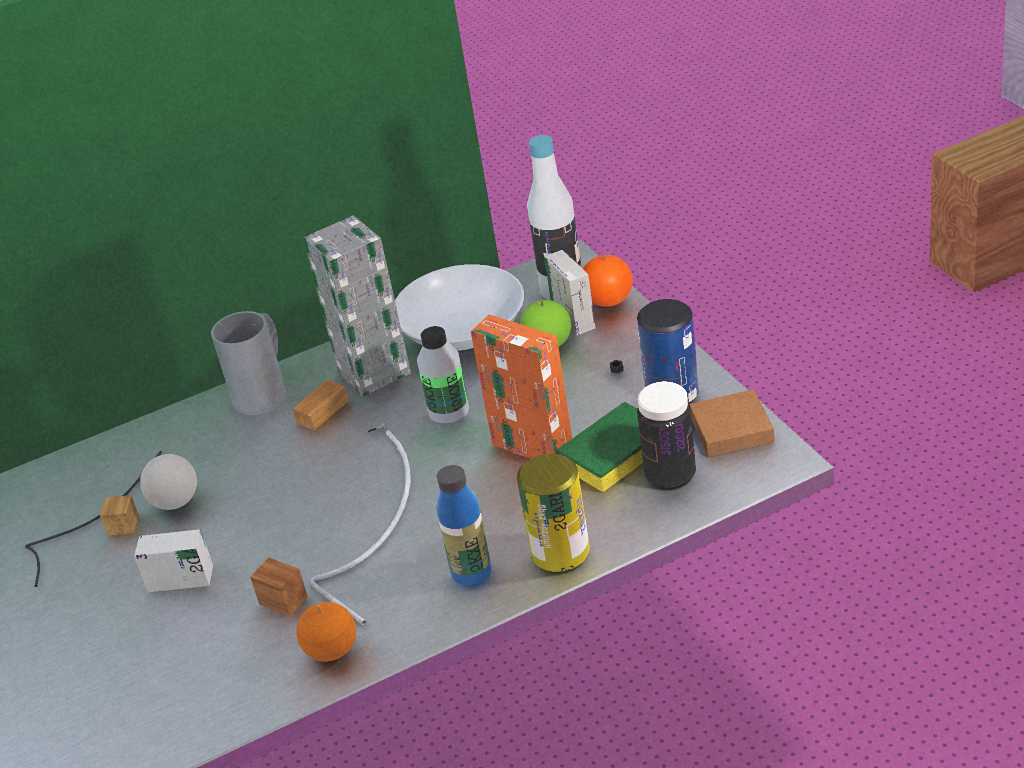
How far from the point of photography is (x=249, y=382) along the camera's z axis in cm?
206.2

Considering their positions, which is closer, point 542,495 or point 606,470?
point 542,495

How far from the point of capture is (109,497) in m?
1.95

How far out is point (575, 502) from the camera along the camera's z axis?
174.3 cm

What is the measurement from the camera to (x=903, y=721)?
2406mm

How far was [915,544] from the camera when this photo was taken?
2.69 metres

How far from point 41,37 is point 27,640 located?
2.741 feet

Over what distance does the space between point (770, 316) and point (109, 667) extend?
1.79 metres

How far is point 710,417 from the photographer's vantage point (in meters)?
1.93

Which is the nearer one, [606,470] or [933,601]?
[606,470]

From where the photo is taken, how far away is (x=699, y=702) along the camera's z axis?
8.162 feet

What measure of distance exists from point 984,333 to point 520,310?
1.26 m

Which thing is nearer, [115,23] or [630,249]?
[115,23]

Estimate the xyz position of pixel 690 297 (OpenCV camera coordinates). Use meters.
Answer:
(0.363, -0.176, 3.320)

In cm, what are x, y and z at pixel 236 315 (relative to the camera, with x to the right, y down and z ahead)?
(-35.1, -8.7, 207.9)

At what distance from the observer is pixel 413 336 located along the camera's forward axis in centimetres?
210.5

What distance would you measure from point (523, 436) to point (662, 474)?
17.9cm
